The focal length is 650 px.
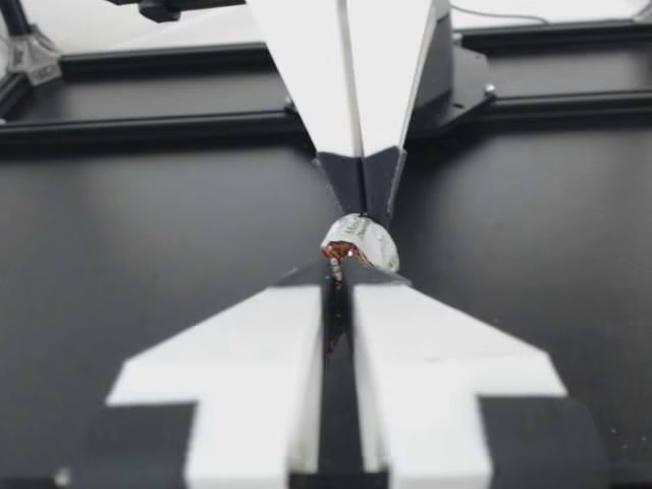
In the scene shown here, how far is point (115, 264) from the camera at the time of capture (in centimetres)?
48.8

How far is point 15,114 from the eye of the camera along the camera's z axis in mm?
700

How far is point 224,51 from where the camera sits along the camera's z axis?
748 millimetres

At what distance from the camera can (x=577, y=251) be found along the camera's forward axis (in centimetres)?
45.2

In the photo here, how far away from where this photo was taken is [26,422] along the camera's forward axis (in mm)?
382

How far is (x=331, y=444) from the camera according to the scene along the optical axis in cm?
35.2

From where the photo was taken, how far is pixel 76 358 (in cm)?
41.8

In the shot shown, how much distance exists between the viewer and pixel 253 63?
2.434 feet

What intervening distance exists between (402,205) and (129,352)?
22.9cm

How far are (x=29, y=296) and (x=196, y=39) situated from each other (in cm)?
46.1

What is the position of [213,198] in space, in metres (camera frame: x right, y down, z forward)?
(-0.111, -0.036, 0.542)

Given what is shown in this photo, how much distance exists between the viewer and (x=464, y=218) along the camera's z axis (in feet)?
1.612

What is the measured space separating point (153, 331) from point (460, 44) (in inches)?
18.71

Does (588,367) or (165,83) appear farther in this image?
(165,83)

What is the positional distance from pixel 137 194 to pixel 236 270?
0.486ft

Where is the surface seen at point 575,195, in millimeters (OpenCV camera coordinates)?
(176, -36, 501)

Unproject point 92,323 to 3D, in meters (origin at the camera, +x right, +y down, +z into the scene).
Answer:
(-0.173, 0.056, 0.441)

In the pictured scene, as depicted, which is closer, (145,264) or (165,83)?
(145,264)

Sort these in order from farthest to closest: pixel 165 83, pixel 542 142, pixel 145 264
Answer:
pixel 165 83 → pixel 542 142 → pixel 145 264

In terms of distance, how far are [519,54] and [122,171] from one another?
425 millimetres

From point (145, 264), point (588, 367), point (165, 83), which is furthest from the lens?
point (165, 83)

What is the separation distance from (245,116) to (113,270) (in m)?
0.204

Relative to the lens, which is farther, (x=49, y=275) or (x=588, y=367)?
(x=49, y=275)
